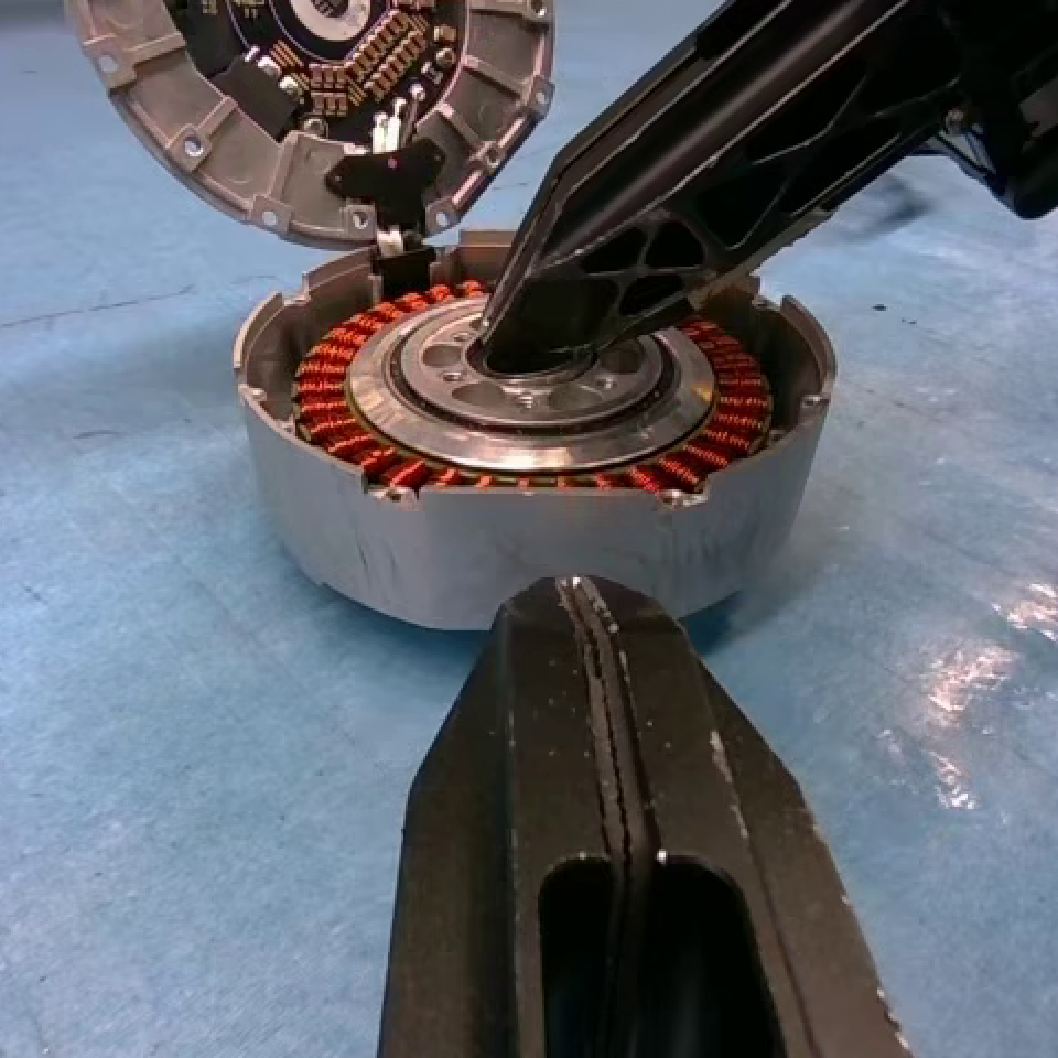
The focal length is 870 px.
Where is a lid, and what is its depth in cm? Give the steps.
Location: (336, 122)
Endpoints: (128, 124), (534, 124)
Size in the image = 534 - 128 = 406 px
Real size ≈ 7.9 cm
Distance = focal length × real size / size in the image = 870 × 7.9 / 406 = 16.9 cm
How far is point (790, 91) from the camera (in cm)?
10.3
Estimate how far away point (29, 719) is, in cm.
12.0
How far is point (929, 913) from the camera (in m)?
0.104
